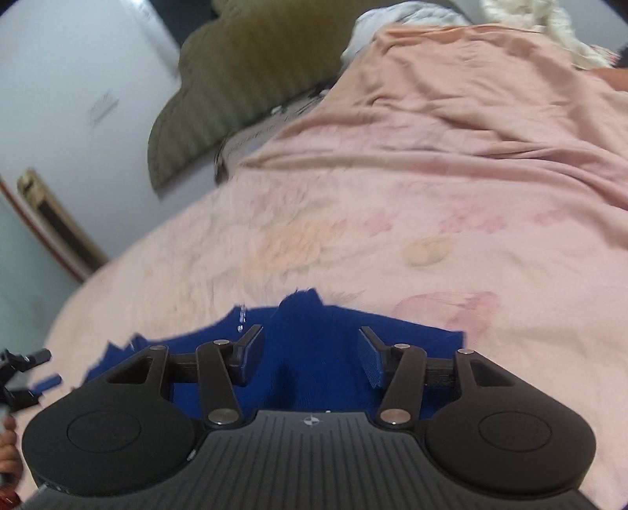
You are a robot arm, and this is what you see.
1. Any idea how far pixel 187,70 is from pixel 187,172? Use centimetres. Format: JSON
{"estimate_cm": 49.9}
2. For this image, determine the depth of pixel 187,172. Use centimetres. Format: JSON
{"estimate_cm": 127.4}
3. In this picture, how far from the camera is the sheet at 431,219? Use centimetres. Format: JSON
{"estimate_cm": 22.4}
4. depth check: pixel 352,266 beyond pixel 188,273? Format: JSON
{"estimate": false}
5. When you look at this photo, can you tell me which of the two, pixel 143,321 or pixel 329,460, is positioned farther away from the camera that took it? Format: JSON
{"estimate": "pixel 143,321"}
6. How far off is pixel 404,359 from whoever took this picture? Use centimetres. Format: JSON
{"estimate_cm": 8.6}
